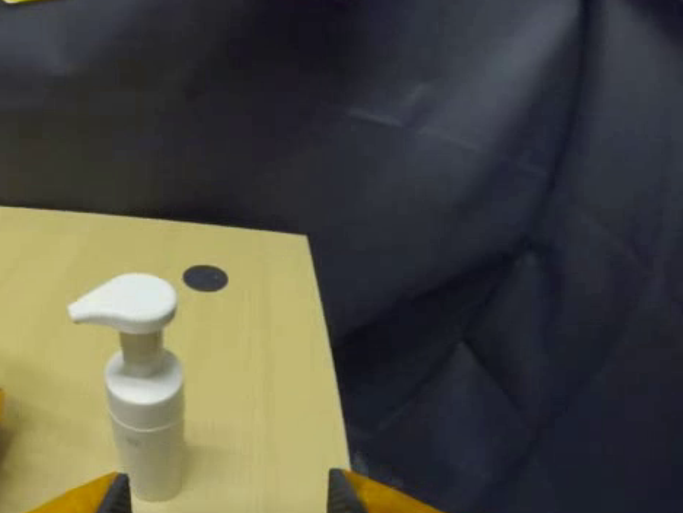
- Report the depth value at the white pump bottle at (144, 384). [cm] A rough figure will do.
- 24 cm.
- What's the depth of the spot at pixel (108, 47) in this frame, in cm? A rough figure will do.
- 55 cm.
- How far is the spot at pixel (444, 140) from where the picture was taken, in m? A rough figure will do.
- 0.73 m.
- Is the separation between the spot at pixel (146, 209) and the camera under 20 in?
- No.
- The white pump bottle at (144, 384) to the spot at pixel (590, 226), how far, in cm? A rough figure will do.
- 70 cm.
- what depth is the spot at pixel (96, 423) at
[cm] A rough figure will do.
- 35 cm.
